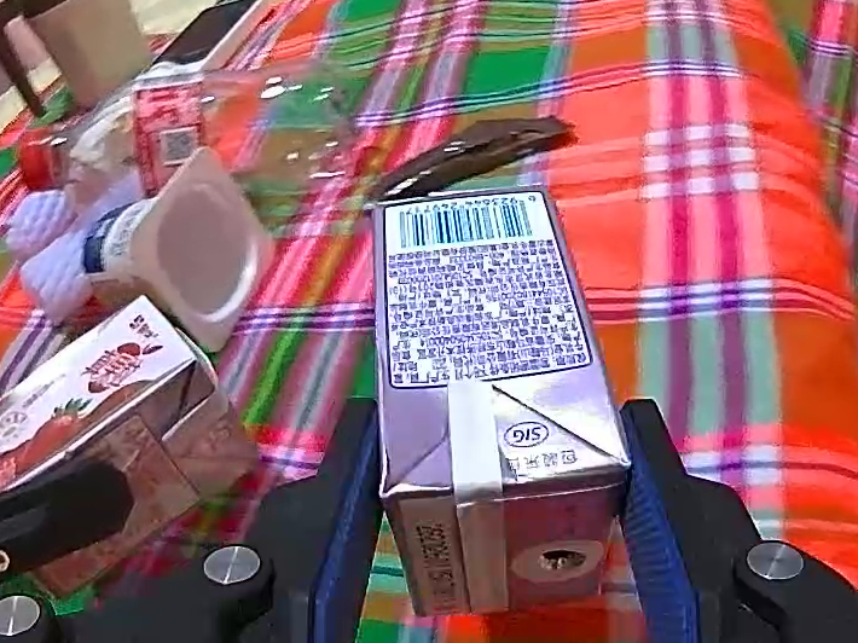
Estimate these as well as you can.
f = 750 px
**What's the minimum gripper opening that fits around the box at 505,459?
A) 2 cm
B) 4 cm**
B)

**I'd like the real length of the box at 505,459, please.
A) 17 cm
B) 4 cm
C) 8 cm**
C)

